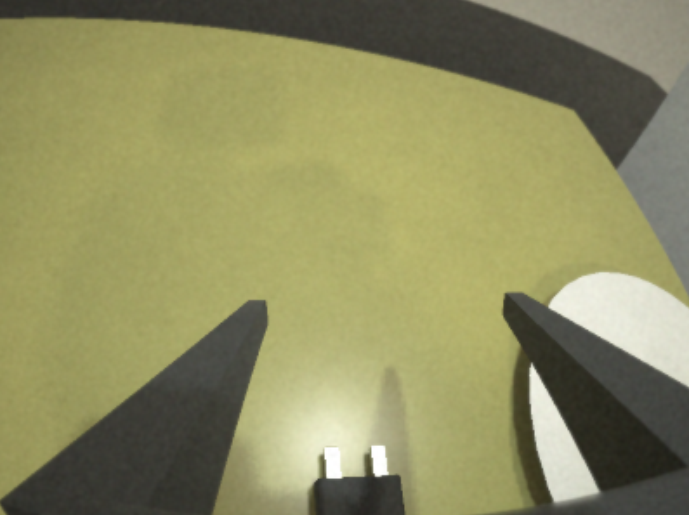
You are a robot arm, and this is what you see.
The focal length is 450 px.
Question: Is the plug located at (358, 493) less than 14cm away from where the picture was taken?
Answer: no

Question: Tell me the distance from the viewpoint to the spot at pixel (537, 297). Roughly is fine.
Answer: Estimated at 30cm.

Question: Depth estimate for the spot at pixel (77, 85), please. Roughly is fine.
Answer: I'd estimate 33cm.

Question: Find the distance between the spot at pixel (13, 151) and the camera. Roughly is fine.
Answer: It's 27cm away.

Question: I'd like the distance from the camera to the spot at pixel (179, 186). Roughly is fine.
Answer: 28cm.

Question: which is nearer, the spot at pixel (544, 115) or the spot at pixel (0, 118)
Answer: The spot at pixel (0, 118) is in front.

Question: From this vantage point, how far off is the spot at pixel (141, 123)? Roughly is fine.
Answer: Estimated at 32cm.

